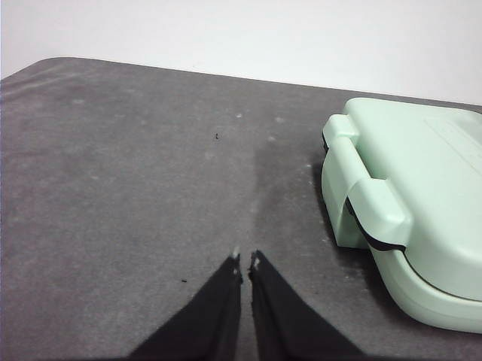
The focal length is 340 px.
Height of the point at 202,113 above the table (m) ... 0.00
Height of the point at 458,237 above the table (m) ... 0.09
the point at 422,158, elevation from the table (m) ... 0.09
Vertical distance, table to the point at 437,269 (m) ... 0.07
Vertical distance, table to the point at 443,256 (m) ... 0.08
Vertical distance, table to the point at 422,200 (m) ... 0.09
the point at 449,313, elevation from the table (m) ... 0.04
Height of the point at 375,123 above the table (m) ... 0.09
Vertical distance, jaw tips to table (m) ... 0.12
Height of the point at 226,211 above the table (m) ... 0.00
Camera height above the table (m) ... 0.21
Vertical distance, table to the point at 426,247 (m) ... 0.08
